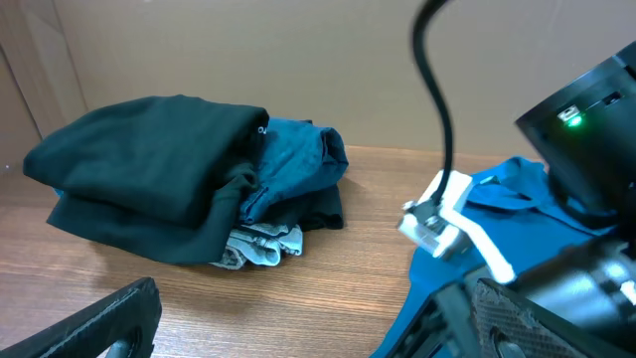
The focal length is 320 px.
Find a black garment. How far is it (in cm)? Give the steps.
Location: (149, 162)
Edges: (28, 154), (247, 190)
Span in pixels = √((247 - 28)² + (190 - 154)²) = 222 px
Real span ≈ 21.3 cm
Distance = focal length × real span / span in pixels = 320 × 21.3 / 222 = 30.7 cm
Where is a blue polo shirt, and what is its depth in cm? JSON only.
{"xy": [511, 207], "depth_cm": 41.9}
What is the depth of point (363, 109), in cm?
58.2
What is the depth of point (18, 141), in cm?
52.0
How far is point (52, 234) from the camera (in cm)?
37.7
